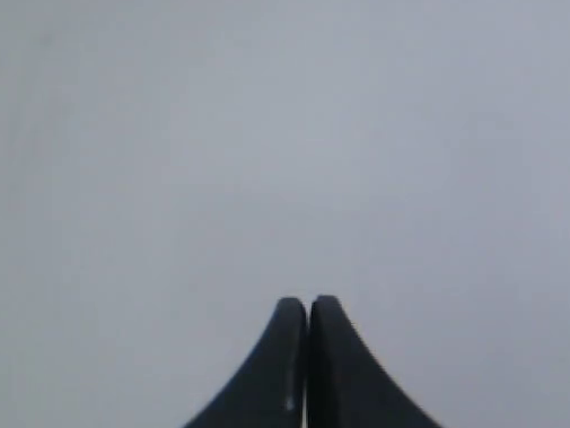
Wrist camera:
Q: I want to know how far pixel 367,215 is from the camera.
A: 33 cm
Q: What depth does the camera see pixel 526,183 at?
A: 31 cm
Q: How far is pixel 260,19 from me, looking through this camera?
A: 38 cm
Q: For this image, determine the depth of pixel 515,149.
A: 31 cm
Q: Can you tell if pixel 253,124 is more than 29 cm away from the camera?
A: yes
Q: Range to pixel 272,158?
A: 35 cm
Q: distance camera pixel 551,11
A: 32 cm
Q: What is the direct line distance between pixel 272,158 and pixel 551,11?
A: 19 cm
